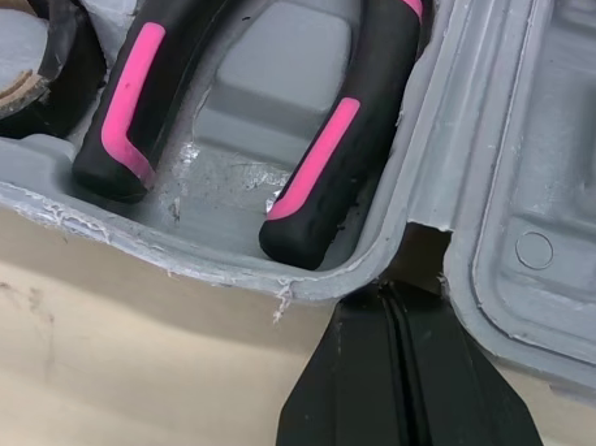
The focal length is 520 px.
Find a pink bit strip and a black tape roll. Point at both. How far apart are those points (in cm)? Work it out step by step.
Pink bit strip: pixel (303, 181), depth ≈ 9.4 cm
Black tape roll: pixel (47, 100), depth ≈ 10.2 cm
Gap in the image plane ≈ 5.5 cm
Depth gap = 10.2 − 9.4 = 0.8 cm
Total distance = √(gap in the image plane² + depth gap²) = √(5.5² + 0.8²) = 5.6 cm
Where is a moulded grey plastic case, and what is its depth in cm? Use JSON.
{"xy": [578, 135], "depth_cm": 10.9}
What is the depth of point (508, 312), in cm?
8.1
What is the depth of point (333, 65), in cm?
11.3
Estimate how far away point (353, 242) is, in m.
0.10
